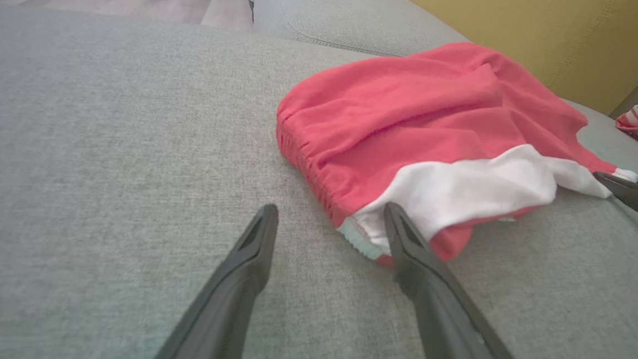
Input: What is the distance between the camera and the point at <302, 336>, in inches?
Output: I'd say 3.5in.
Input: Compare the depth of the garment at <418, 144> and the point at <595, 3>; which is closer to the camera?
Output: The closer one is the garment at <418, 144>.
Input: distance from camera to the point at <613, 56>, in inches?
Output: About 21.7in from the camera.
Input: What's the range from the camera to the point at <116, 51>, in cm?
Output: Somewhere near 19.4cm.
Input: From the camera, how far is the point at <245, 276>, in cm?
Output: Approximately 7.3cm.
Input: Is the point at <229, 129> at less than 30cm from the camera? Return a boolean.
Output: true
